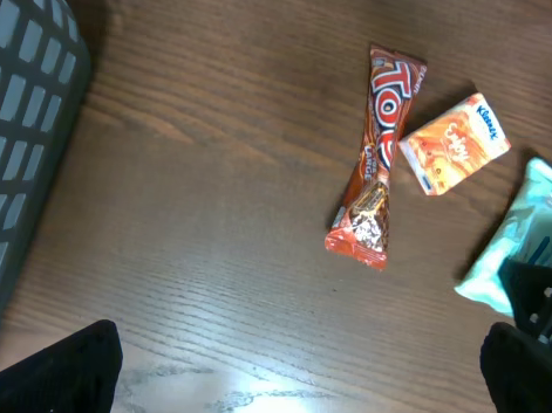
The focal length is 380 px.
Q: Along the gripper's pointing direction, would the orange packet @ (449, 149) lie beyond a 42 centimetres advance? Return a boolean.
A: False
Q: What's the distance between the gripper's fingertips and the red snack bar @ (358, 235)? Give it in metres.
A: 0.211
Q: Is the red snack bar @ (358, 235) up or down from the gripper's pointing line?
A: down
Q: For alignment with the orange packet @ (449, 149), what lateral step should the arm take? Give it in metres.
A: 0.117 right
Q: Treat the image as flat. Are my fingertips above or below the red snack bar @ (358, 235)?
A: Below
